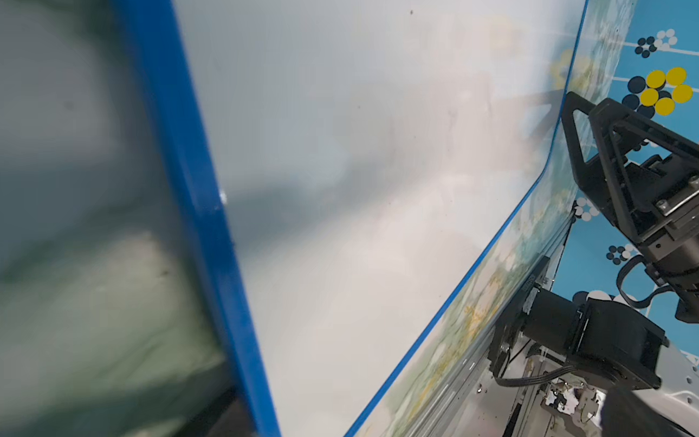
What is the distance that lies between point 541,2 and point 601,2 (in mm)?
197

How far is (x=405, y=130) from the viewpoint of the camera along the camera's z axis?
0.400ft

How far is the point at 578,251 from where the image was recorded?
2.265 feet

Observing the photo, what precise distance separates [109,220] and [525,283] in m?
0.485

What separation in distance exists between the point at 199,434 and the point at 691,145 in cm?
26.8

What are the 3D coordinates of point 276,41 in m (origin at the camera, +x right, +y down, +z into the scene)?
(-0.014, -0.033, 0.075)

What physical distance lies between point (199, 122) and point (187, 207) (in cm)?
1.6

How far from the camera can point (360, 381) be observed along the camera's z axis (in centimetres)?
16.5

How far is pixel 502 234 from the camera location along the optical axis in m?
0.284

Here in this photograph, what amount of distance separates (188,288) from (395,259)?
0.083 meters

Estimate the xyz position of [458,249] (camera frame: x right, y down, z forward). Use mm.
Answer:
(68, 17, 215)

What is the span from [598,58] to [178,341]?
0.492 meters

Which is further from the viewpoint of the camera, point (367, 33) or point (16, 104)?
point (367, 33)

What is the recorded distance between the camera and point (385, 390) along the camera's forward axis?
0.624 feet

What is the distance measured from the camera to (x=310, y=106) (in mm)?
89

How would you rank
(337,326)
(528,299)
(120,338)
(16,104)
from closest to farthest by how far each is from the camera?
(16,104)
(120,338)
(337,326)
(528,299)

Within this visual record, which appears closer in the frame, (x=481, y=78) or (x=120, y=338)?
(x=120, y=338)

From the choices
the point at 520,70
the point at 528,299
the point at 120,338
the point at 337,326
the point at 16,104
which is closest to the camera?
the point at 16,104

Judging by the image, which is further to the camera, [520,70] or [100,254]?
[520,70]

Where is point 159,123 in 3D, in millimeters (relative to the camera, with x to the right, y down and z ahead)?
(-31, -15, 69)

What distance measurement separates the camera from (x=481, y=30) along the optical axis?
0.136 m

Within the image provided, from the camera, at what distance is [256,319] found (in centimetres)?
10.3

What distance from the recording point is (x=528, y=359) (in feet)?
1.407
